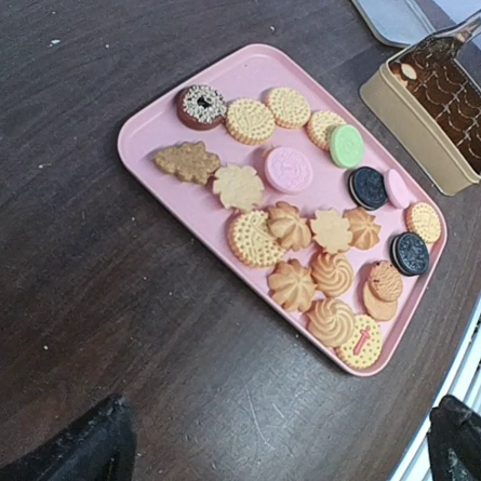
> Could you work out how far sideways the hand has to go to line up with the black cookie near (366, 181)? (in centimetres) Reply in plain English.
Compared with the fingertips, the black cookie near (366, 181) sits off to the side by 8.5 cm right.
> In the wrist camera image, what side-to-side and up-down translation aligns the tool tip with the pink tray near (255, 69)? (in centimetres) Reply in plain English.
The lateral and vertical move bringing the gripper in line with the pink tray near (255, 69) is 2.9 cm left and 9.6 cm up.
> Robot self-check: advance 40 cm in gripper direction; still short of the black cookie near (366, 181)? (yes/no)
no
> For the gripper to line up with the pink sandwich disc near (286, 166), what vertical move in the tool frame is needed? (in centimetres) Reply in plain English.
The TCP, moving up or down in the tool frame to center on the pink sandwich disc near (286, 166), needs to go 1.0 cm up.
> How far ahead of the fingertips, in the direction they point, is the pink sandwich disc near (286, 166)? (in centimetres) Reply in plain English.
Depth-wise, along the approach, the pink sandwich disc near (286, 166) lies in front of the fingers by 24.5 cm.
> How far across, left or right, is the pink sandwich disc near (286, 166) from the jaws? (in centimetres) Reply in plain English.
In the left-right direction, the pink sandwich disc near (286, 166) is displaced from the claw by 0.4 cm right.
> what's the forward distance to the pink tray near (255, 69) from the fingertips along the approach axis
(in centimetres) Reply in plain English.
The approach depth from the fingertips to the pink tray near (255, 69) is about 33.7 cm.
